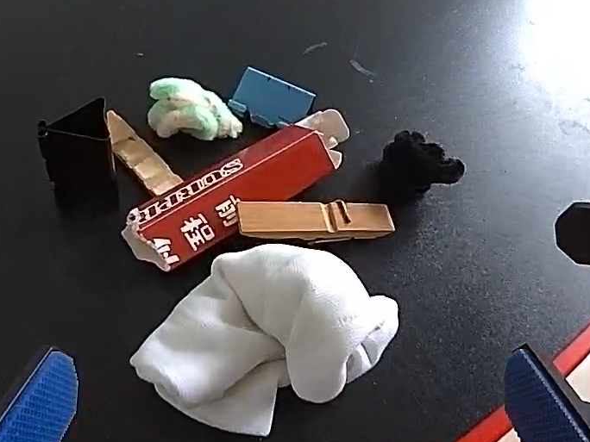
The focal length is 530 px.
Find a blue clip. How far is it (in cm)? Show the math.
Location: (272, 95)
Opposite edges: (235, 87), (305, 118)
Size in pixels = sqrt((305 - 235)^2 + (118 - 87)^2) = 77 px
Physical size: about 3.2 cm
Distance from the camera = focal length * physical size / size in pixels = 530 * 3.2 / 77 = 22.0 cm
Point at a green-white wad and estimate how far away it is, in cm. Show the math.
Location: (190, 111)
Opposite edges: (150, 106), (231, 111)
Size in pixels = sqrt((231 - 150)^2 + (111 - 106)^2) = 81 px
Physical size: about 3.2 cm
Distance from the camera = focal length * physical size / size in pixels = 530 * 3.2 / 81 = 20.9 cm
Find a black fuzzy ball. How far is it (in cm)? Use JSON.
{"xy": [417, 163], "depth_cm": 19.9}
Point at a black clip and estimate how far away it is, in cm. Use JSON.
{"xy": [78, 151], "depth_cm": 15.9}
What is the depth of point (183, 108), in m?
0.195
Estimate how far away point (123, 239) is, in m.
0.179
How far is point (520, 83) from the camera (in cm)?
27.2
